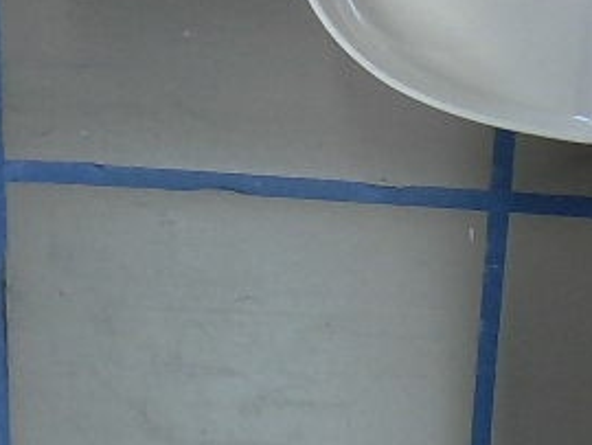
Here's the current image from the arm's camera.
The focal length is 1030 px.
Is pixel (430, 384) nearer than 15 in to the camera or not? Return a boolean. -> False
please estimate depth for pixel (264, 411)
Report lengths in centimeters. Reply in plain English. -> In this image, the depth of pixel (264, 411) is roughly 50.1 cm.
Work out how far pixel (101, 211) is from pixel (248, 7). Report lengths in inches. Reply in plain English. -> The distance from pixel (101, 211) to pixel (248, 7) is 4.6 in.
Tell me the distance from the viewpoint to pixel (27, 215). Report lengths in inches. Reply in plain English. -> The camera is separated from pixel (27, 215) by 19.9 in.
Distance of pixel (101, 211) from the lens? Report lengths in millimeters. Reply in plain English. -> The range from the camera to pixel (101, 211) is 501 mm.
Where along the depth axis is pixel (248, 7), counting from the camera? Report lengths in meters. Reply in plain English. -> From the lens, pixel (248, 7) is about 0.482 m away.
